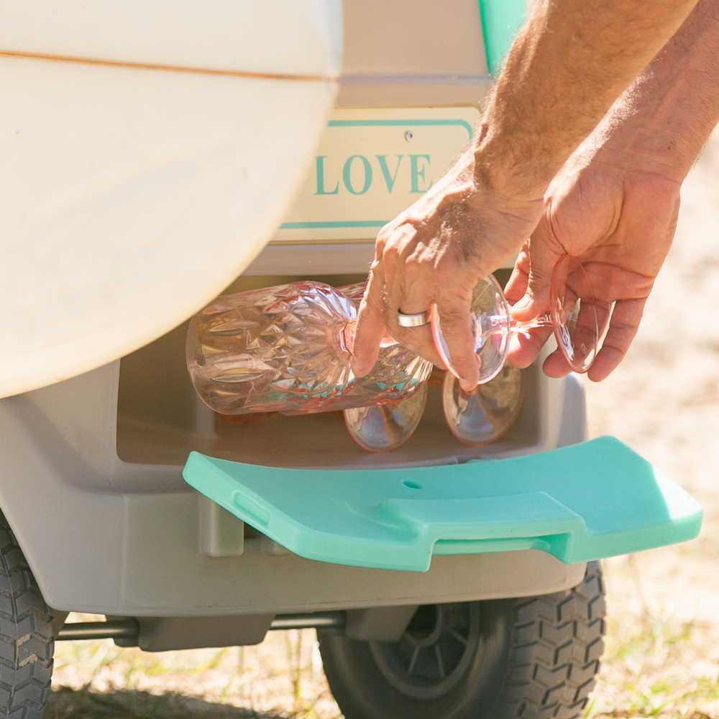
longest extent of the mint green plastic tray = 0.38 m.
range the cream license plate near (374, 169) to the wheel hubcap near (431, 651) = 0.49 m.
